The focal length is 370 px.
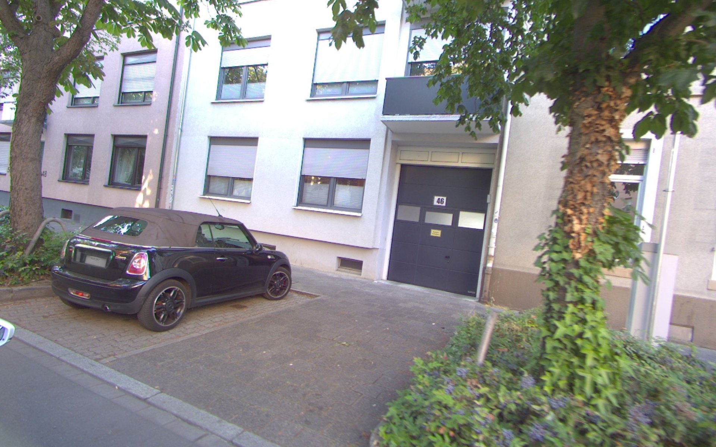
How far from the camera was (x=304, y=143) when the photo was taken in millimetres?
10471

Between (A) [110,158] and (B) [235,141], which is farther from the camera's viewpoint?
(A) [110,158]

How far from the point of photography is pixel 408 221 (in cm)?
976

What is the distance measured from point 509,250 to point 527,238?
0.44 m

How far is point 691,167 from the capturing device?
6833 mm

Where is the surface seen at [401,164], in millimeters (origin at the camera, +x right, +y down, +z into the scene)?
(1111, -1775, 9752)

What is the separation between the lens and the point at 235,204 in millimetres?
11345

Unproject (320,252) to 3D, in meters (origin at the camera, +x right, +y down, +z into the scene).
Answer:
(-1.08, 0.51, 10.18)

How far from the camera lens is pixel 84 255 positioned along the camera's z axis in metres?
4.36

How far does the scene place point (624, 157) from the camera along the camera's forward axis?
2.63 meters

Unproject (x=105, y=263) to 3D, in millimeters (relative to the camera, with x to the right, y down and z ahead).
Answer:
(-2926, 330, 4239)

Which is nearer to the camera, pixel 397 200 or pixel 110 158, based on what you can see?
pixel 397 200

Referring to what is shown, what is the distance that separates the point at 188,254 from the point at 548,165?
715 cm

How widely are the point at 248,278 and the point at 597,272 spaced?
5004 mm

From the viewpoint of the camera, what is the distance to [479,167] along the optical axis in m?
8.89

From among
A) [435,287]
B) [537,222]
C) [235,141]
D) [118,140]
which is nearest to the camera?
[537,222]

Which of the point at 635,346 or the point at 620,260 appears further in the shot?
the point at 635,346

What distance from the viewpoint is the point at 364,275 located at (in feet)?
31.4

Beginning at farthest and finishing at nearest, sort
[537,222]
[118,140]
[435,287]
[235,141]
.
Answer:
1. [118,140]
2. [235,141]
3. [435,287]
4. [537,222]

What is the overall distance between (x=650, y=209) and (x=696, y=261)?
1.15m

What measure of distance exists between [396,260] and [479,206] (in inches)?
98.1

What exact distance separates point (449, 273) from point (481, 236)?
119cm

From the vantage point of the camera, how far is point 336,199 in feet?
33.2
